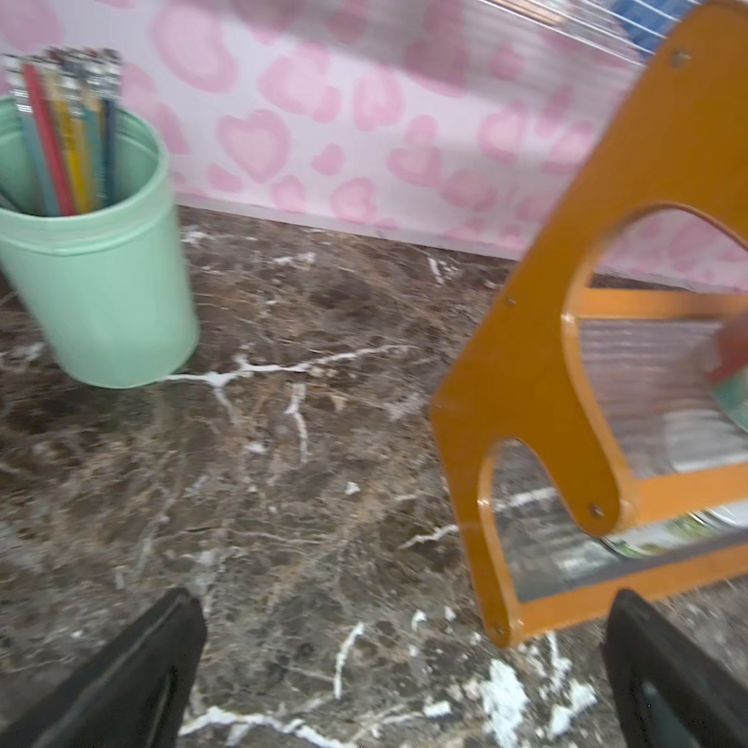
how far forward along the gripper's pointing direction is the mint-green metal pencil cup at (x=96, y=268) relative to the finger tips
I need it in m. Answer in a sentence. Counting only the direction the gripper points, the mint-green metal pencil cup at (x=96, y=268) is ahead of the jaw tips by 0.171 meters.
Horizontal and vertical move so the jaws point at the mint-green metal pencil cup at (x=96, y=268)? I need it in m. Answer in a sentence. The sideways and vertical offset from the gripper's axis to the mint-green metal pencil cup at (x=96, y=268) is 0.170 meters left and 0.031 meters up.
